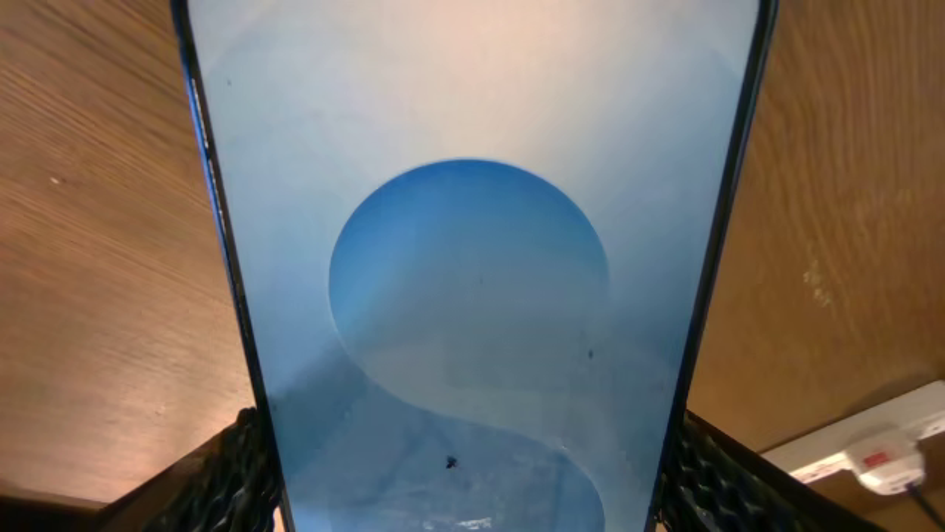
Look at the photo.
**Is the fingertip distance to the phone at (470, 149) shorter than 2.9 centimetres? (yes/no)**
No.

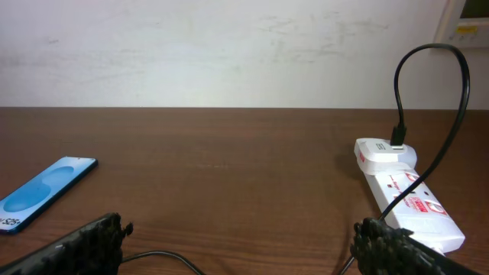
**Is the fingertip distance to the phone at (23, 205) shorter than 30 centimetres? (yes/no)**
No.

